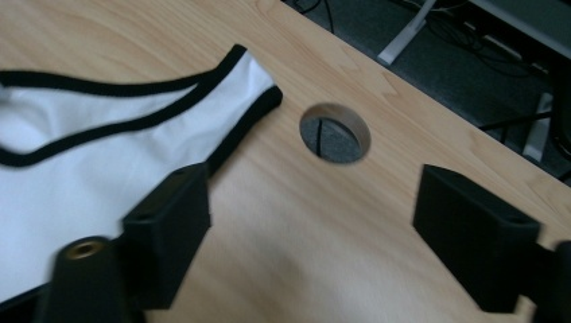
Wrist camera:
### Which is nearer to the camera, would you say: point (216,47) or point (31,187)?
point (31,187)

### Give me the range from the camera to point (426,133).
0.211 metres

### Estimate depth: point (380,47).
1.404 metres

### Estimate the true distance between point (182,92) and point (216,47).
0.048 metres

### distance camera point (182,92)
0.184 metres

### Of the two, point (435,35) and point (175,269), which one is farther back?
point (435,35)

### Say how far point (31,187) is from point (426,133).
0.235 metres

